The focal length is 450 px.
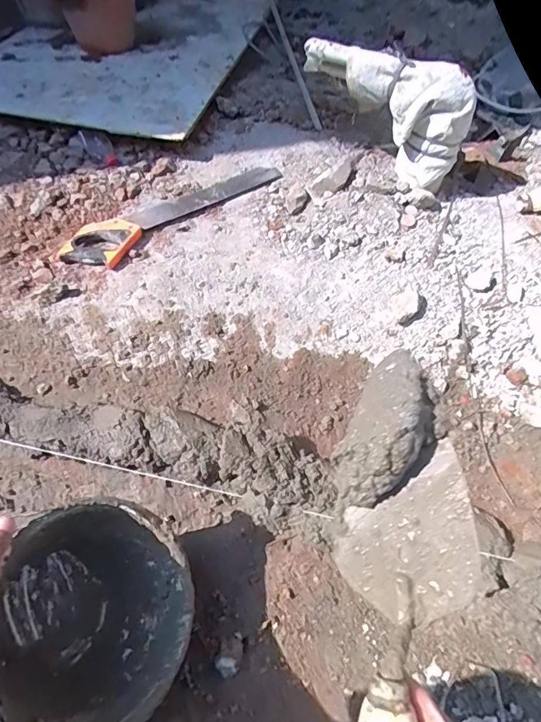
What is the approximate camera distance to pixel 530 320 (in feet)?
2.939

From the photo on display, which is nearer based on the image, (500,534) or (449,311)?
(500,534)

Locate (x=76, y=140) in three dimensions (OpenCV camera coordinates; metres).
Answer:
(-0.469, -0.531, 1.088)

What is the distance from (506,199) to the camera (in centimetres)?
105.4

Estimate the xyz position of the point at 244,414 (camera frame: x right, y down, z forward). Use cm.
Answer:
(-4.6, 9.6, 80.4)

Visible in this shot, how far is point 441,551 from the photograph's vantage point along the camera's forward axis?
0.268 metres

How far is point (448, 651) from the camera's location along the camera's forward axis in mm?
656

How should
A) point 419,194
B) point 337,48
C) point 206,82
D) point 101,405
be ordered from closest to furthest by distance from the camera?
point 101,405
point 337,48
point 419,194
point 206,82

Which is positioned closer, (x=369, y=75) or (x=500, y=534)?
(x=500, y=534)

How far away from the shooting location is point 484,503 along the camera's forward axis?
0.763 metres

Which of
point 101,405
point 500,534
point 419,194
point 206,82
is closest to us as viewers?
point 500,534

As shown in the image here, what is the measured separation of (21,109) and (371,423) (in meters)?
1.264

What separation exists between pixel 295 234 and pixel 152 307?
0.353 metres

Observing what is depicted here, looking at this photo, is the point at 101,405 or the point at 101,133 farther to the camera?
the point at 101,133

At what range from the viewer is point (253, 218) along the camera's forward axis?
3.383 feet

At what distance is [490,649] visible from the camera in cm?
64.9

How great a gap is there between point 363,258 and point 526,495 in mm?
549

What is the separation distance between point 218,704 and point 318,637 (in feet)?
0.530

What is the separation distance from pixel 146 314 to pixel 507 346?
0.716 meters

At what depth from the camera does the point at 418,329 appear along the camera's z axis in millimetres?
904

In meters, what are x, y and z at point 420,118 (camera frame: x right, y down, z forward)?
(0.306, -0.493, 0.917)

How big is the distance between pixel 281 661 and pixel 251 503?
0.281 meters

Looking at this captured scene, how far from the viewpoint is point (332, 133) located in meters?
1.210
